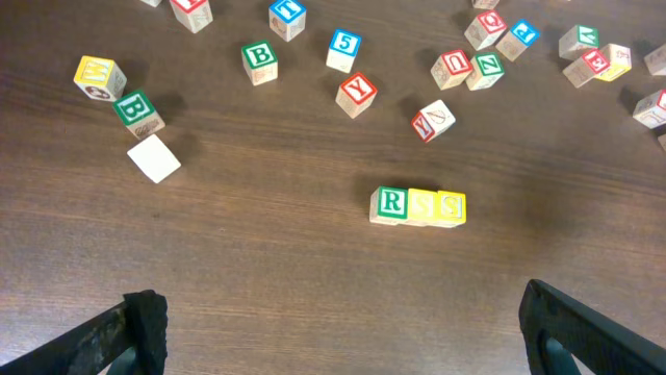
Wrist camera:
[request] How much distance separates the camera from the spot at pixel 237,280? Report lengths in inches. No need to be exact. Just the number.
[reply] 13
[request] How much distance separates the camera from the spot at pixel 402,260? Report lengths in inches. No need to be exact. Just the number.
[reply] 14
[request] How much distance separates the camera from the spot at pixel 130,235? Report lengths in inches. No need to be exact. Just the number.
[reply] 12
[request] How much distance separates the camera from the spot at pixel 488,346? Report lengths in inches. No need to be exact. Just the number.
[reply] 13
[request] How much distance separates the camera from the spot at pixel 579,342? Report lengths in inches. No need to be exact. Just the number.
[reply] 3
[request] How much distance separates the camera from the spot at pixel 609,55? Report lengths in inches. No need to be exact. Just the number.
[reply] 17
